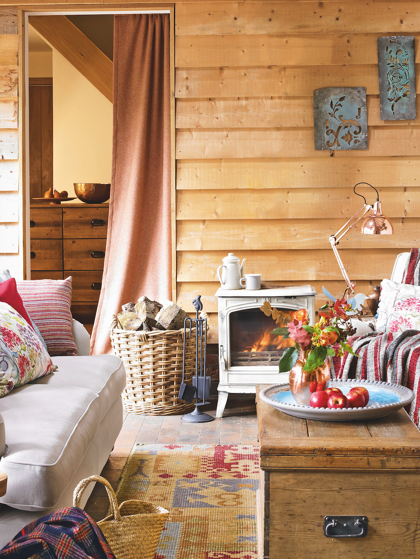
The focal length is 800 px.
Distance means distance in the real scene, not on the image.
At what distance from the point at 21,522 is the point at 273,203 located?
9.51 feet

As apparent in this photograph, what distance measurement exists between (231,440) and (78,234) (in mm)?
3469

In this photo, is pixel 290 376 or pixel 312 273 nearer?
pixel 290 376

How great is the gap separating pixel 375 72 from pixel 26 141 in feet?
7.41

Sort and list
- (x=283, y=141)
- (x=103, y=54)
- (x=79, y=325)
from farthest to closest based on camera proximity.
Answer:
(x=103, y=54) > (x=283, y=141) > (x=79, y=325)

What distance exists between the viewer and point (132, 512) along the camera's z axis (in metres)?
2.78

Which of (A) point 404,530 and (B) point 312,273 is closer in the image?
(A) point 404,530

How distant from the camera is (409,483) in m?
2.39

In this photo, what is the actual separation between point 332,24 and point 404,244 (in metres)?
1.44

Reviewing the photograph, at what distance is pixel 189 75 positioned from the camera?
15.9ft

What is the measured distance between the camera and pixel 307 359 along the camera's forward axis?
2.70m

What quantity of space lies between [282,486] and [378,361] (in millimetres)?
1381

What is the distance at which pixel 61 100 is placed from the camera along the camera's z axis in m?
7.53

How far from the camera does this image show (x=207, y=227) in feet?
16.3

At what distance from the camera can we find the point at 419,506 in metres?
2.40

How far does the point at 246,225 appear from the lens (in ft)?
16.2

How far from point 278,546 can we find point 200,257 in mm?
2732

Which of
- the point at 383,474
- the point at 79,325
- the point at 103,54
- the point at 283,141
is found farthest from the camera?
the point at 103,54

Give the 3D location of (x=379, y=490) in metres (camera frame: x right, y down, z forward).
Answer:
(0.49, 0.61, 2.40)

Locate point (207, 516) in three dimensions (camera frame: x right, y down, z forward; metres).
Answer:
(-0.01, 0.89, 3.11)

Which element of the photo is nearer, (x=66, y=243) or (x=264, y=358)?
(x=264, y=358)

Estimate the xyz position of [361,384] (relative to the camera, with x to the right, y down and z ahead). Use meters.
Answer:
(0.55, 0.38, 2.94)

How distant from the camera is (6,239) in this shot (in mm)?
5052
